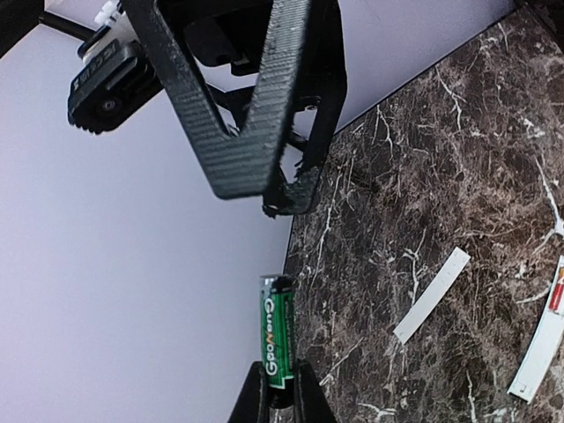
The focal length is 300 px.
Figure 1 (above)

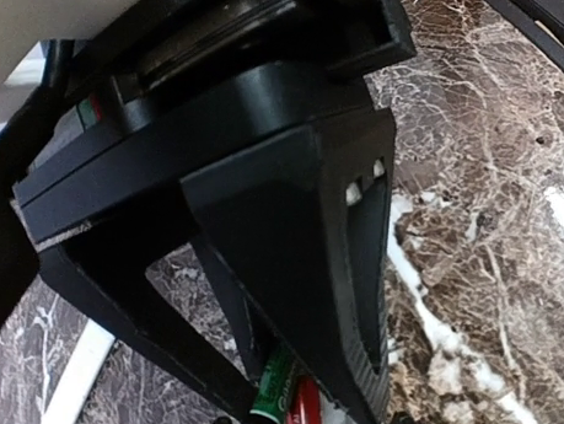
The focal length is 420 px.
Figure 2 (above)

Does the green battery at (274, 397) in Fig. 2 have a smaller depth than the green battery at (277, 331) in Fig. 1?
Nope
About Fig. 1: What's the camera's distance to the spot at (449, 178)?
409 mm
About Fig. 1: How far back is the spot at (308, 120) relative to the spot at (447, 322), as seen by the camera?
542 mm
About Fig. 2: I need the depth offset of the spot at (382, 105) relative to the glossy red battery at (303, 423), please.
77 mm
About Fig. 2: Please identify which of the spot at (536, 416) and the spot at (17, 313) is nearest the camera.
The spot at (536, 416)
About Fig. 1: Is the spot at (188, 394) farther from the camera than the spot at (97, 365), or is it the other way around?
The spot at (188, 394)
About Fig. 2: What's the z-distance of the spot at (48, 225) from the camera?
76 mm
